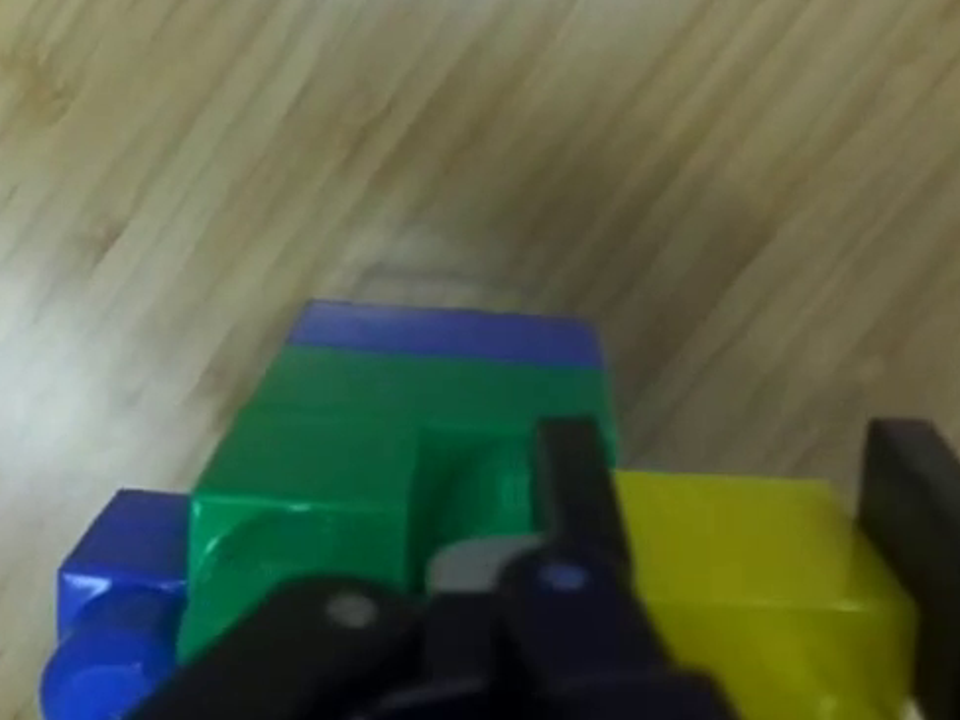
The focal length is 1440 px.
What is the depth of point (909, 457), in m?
0.156
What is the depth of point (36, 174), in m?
0.306
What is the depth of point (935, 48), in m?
0.295
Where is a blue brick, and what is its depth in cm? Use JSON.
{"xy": [555, 343], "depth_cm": 28.6}
